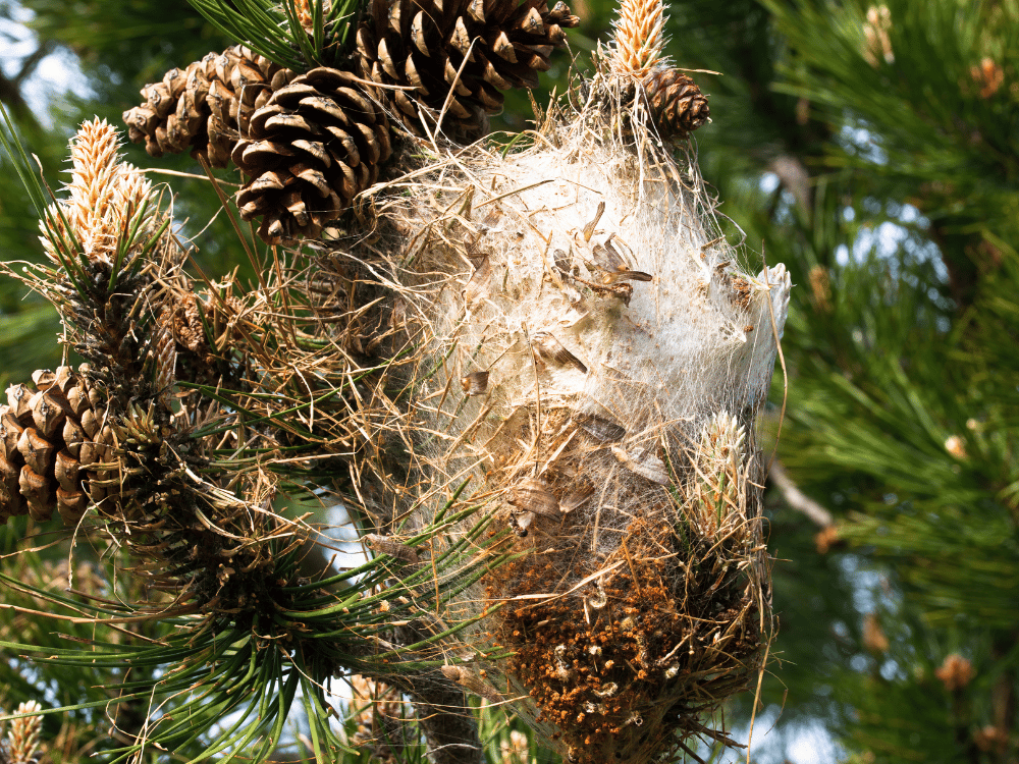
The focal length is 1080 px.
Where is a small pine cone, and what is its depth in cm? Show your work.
Pixel: (311, 153)
Edges: (260, 234), (356, 77)
Size in pixels = √((356 - 260)² + (234 - 77)²) = 184 px
True size ≈ 5.6 cm
Distance = focal length · true size / size in pixels = 1080 · 5.6 / 184 = 32.9 cm
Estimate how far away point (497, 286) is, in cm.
33.8
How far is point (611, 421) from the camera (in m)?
0.32
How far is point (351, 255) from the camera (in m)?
0.35
